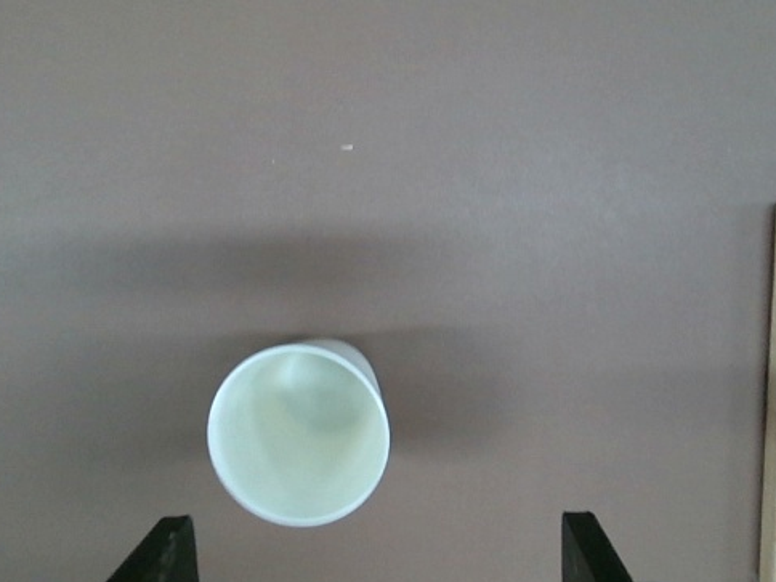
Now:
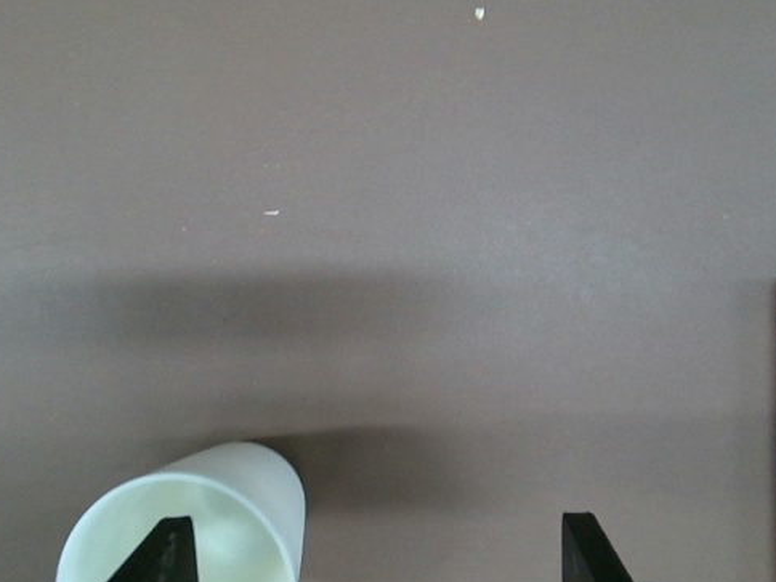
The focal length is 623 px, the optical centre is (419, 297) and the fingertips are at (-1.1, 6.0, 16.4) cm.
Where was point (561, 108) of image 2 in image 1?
[592, 56]
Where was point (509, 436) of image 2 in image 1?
[543, 332]
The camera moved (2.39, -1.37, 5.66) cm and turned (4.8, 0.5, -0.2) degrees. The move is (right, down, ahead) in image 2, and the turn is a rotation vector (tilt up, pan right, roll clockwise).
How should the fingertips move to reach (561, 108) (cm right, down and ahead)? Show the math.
Match in image 1: (592, 56)
Lens distortion: small
Corrected for the turn = (592, 56) rotated by (-4.8, -0.5, 0.2) degrees = (582, 115)
Disparity in x = 582 - 561 = 21 px
Pixels from centre = 582 - 419 = 163 px
Depth = (focal length * move right - pixels from centre * move ahead) / disparity = (623 * 2.39 - 163 * 5.66) / 21 = (1488.97 - 922.58) / 21 = 566.39 / 21 = 27.0 cm
Right of the camera = (x - centre x) * depth / focal length = (561 - 419) * 27.0 / 623 = 6.2 cm
Down from the camera = (y - centre y) * depth / focal length = (108 - 297) * 27.0 / 623 = -8.2 cm
Offset = (right, down, depth) - fingertips = (6.2, -8.2, 27.0) - (-1.1, 6.0, 16.4) = (7.3, -14.2, 10.6) cm
Between the fingers? no
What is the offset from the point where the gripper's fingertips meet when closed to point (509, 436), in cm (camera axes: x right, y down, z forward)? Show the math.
Match in image 1: (543, 332)
Lens distortion: small
Corrected for the turn = (543, 332) rotated by (-4.8, -0.5, 0.2) degrees = (538, 385)
Disparity in y = 385 - 436 = -51 px
Pixels from centre = 385 - 297 = 88 px
Depth = (focal length * move down - pixels from centre * move ahead) / disparity = (623 * (-1.37) - 88 * 5.66) / (-51) = (-853.51 - 498.08) / (-51) = -1351.59 / (-51) = 26.5 cm
Right of the camera = (x - centre x) * depth / focal length = (509 - 419) * 26.5 / 623 = 3.8 cm
Down from the camera = (y - centre y) * depth / focal length = (436 - 297) * 26.5 / 623 = 5.9 cm
Offset = (right, down, depth) - fingertips = (3.8, 5.9, 26.5) - (-1.1, 6.0, 16.4) = (4.9, -0.1, 10.1) cm
Between the fingers? no
